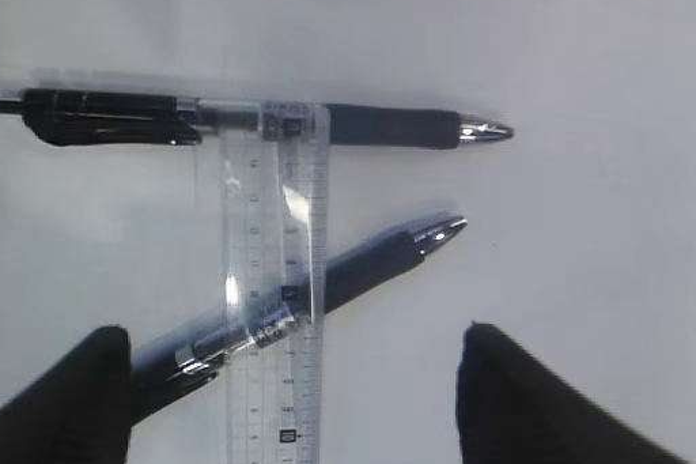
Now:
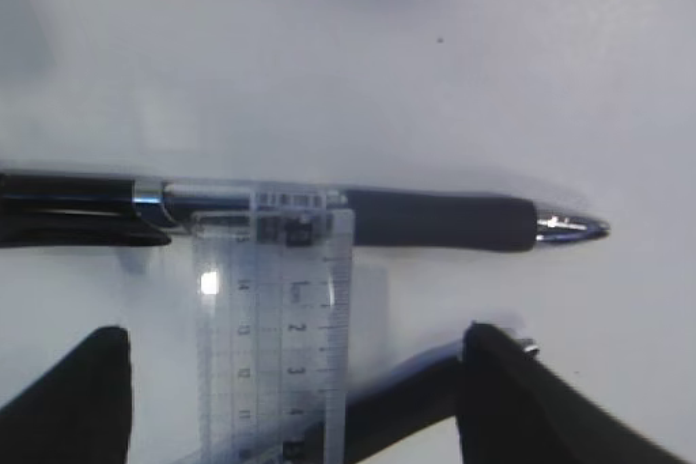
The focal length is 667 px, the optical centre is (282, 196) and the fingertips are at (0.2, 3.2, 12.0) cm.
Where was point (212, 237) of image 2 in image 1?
[231, 136]
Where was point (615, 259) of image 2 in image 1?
[519, 154]
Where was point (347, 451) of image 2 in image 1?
[327, 300]
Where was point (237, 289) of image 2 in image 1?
[249, 173]
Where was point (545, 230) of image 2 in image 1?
[468, 133]
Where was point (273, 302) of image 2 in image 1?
[275, 185]
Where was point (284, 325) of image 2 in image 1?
[282, 202]
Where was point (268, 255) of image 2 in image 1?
[270, 148]
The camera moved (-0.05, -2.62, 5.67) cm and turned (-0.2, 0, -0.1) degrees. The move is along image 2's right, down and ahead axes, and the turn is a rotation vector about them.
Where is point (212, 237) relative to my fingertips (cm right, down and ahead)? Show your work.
In image 1: (231, 136)
Lens distortion: small
Without the rotation = (231, 136) rotated by (0.2, 0, 0.1) degrees = (231, 134)
Parallax in y = 134 - 237 = -103 px
Pixels from centre = 134 - 196 = -62 px
Depth = (focal length · move down - pixels from centre · move ahead) / parallax = (667 · (-2.62) - (-62) · 5.67) / (-103) = (-1747.54 - (-351.54)) / (-103) = -1396 / (-103) = 13.6 cm
Right of the camera = (x - centre x) · depth / focal length = (212 - 282) · 13.6 / 667 = -1.4 cm
Down from the camera = (y - centre y) · depth / focal length = (237 - 196) · 13.6 / 667 = 0.8 cm
Offset = (right, down, depth) - fingertips = (-1.4, 0.8, 13.6) - (0.2, 3.2, 12.0) = (-1.6, -2.4, 1.6) cm
Would closing now pinch that exact spot? no
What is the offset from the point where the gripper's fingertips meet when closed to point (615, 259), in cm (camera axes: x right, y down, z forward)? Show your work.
In image 1: (519, 154)
Lens distortion: small
Without the rotation = (519, 154) rotated by (0.2, 0, 0.1) degrees = (519, 152)
Parallax in y = 152 - 259 = -107 px
Pixels from centre = 152 - 196 = -44 px
Depth = (focal length · move down - pixels from centre · move ahead) / parallax = (667 · (-2.62) - (-44) · 5.67) / (-107) = (-1747.54 - (-249.48)) / (-107) = -1498.06 / (-107) = 14.0 cm
Right of the camera = (x - centre x) · depth / focal length = (615 - 282) · 14.0 / 667 = 7.0 cm
Down from the camera = (y - centre y) · depth / focal length = (259 - 196) · 14.0 / 667 = 1.3 cm
Offset = (right, down, depth) - fingertips = (7.0, 1.3, 14.0) - (0.2, 3.2, 12.0) = (6.8, -1.9, 2.0) cm
Would closing now pinch that exact spot? no
